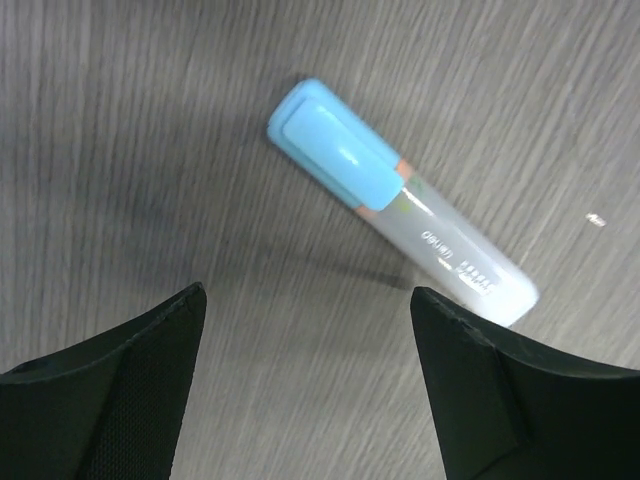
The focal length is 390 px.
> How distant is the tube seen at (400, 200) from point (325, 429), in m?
~0.120 m
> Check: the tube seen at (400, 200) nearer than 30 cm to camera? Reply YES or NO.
YES
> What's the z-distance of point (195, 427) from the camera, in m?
~0.183 m
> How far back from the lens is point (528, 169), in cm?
~14.1 cm
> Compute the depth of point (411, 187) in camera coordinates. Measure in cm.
~12.9 cm
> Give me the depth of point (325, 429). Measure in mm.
~186 mm
